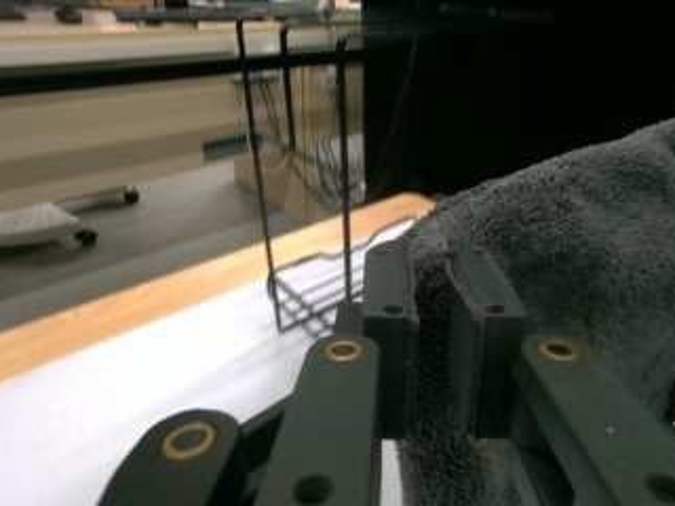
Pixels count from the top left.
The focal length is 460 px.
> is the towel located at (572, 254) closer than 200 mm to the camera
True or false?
True
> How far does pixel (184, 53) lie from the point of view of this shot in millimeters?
1326
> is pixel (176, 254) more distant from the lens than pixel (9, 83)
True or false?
True
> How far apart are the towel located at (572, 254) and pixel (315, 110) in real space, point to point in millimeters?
1660
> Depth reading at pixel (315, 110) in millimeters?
1686
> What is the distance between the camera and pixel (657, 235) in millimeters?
134
